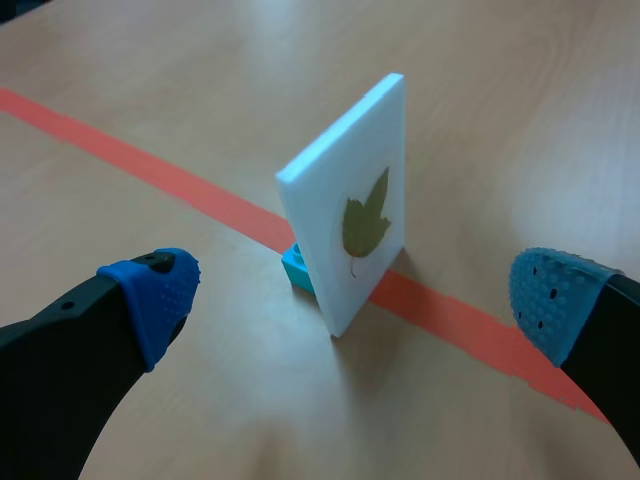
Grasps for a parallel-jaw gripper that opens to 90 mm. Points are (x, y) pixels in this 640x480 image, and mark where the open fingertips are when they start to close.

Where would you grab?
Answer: [[268, 271], [423, 126]]

